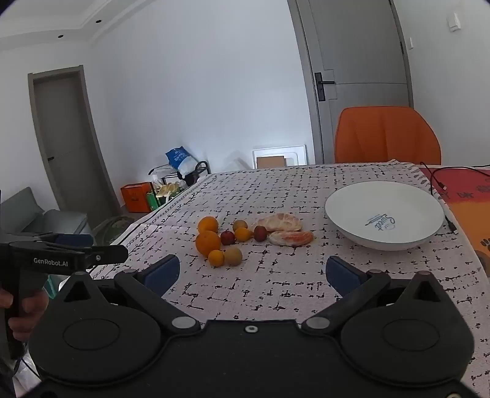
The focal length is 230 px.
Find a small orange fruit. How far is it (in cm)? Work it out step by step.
Location: (208, 241)
Opposite edges: (197, 249), (218, 235)
Apparent size = √((218 − 197)² + (249 − 235)²) = 25 px
Physical size ≈ 4.0 cm
Depth = focal length × physical size ÷ apparent size = 230 × 4.0 ÷ 25 = 36.8 cm
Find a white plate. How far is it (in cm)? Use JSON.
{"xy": [378, 214], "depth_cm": 35.8}
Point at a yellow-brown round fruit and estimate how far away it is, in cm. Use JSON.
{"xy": [233, 256], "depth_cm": 32.0}
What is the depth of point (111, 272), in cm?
34.0
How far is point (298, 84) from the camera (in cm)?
162.1
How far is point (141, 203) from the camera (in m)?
2.469
